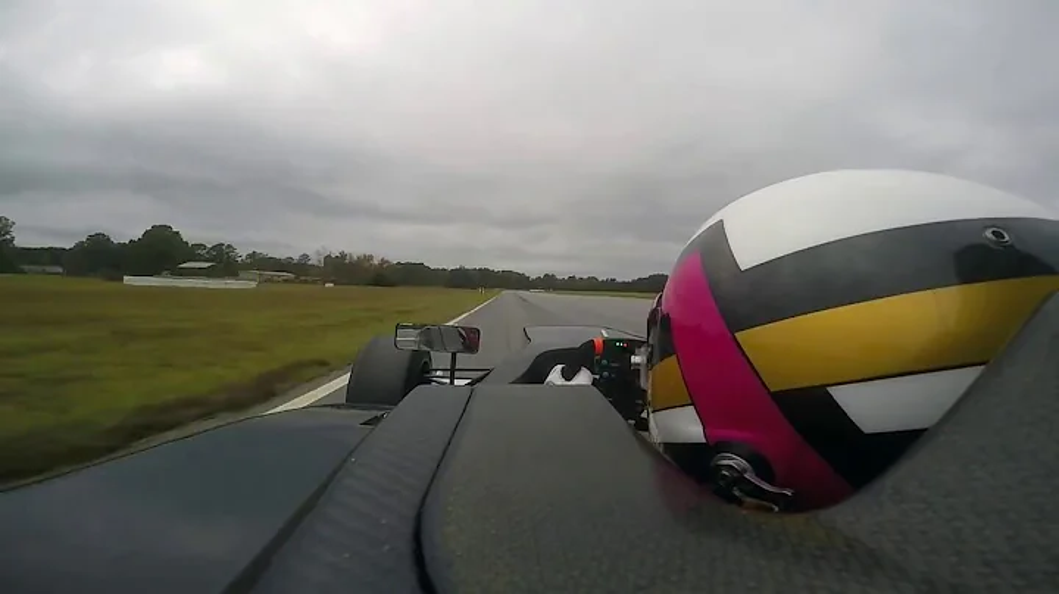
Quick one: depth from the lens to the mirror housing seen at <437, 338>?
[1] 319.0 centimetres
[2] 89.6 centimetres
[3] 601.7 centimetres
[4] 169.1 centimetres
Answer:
[4]
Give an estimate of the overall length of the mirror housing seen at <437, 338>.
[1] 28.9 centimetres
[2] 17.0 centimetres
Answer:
[2]
